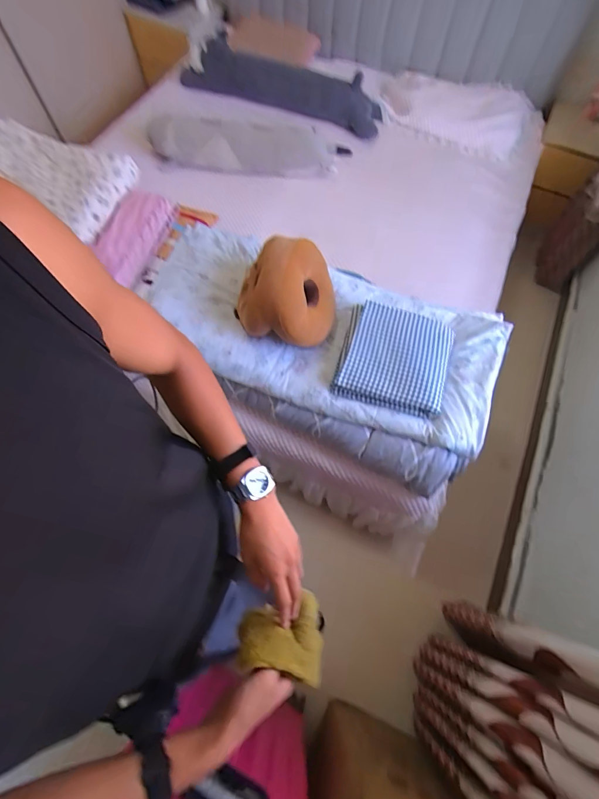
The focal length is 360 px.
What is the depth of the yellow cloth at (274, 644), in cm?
52.4
